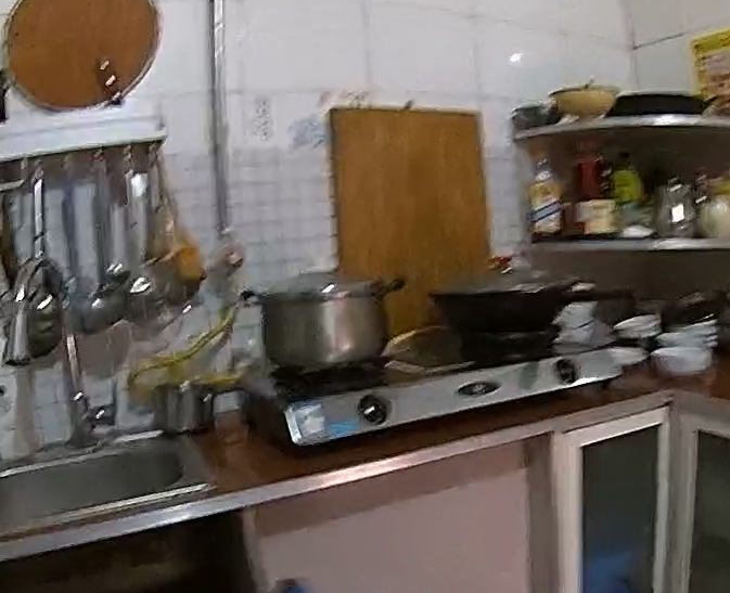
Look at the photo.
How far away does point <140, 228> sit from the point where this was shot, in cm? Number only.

139

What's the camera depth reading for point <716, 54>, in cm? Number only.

170

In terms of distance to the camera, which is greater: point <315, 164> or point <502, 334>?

point <315, 164>

